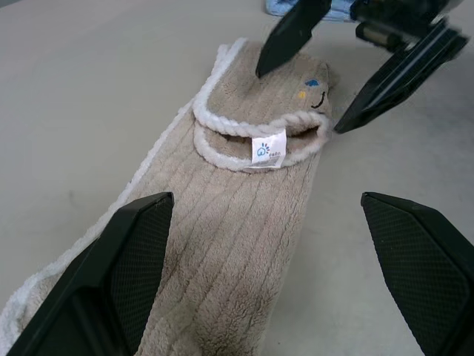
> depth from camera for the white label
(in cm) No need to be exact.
About 20 cm.
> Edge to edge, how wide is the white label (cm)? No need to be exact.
About 2 cm.
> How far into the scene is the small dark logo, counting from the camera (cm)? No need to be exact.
About 23 cm.
